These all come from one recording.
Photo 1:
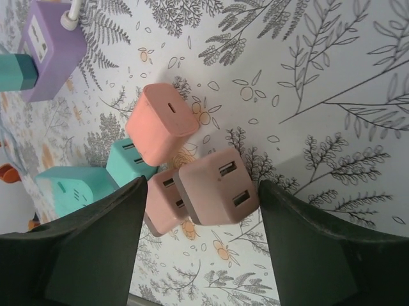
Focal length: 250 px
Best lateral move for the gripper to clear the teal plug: right.
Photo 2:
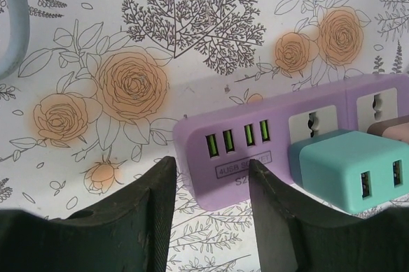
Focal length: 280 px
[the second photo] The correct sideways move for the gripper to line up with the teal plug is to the right.
